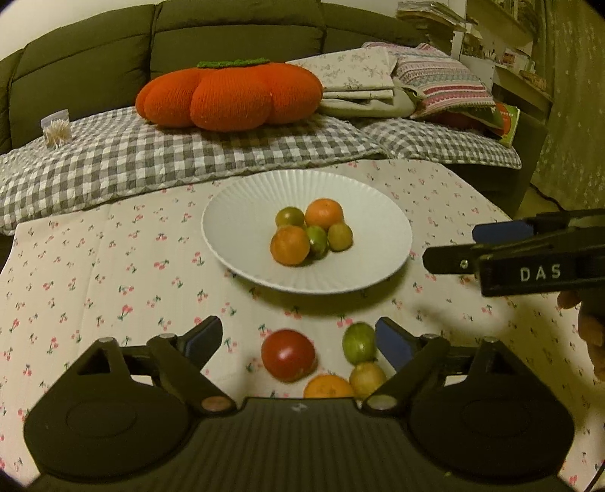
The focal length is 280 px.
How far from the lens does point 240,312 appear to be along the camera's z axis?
0.753ft

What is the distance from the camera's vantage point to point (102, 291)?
0.232 meters

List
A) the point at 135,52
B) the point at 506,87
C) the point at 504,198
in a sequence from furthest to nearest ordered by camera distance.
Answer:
the point at 506,87 > the point at 504,198 > the point at 135,52

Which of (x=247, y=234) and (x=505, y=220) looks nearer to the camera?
(x=247, y=234)

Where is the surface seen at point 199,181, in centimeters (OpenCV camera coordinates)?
(-14.7, -10.7, 38.9)

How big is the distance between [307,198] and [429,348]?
27.9 cm

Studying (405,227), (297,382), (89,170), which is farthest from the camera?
(89,170)

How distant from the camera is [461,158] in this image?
569 millimetres

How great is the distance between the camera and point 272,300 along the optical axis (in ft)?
0.801

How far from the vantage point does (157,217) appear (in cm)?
32.7

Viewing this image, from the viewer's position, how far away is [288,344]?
0.589 feet

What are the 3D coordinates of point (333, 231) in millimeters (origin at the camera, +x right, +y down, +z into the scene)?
(34, -22, 278)

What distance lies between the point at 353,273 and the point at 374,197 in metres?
0.128

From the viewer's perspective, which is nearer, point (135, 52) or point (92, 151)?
point (92, 151)

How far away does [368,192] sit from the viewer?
33.3 cm

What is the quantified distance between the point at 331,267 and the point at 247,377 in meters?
0.127

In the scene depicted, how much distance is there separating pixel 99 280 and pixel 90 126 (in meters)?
0.555

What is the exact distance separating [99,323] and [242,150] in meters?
0.321

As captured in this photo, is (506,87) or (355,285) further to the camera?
(506,87)

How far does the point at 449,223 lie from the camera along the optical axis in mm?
360

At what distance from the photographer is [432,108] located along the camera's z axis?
590mm

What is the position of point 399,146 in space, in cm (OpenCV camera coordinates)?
(20.6, -21.9, 52.2)

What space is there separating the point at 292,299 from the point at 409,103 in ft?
2.009
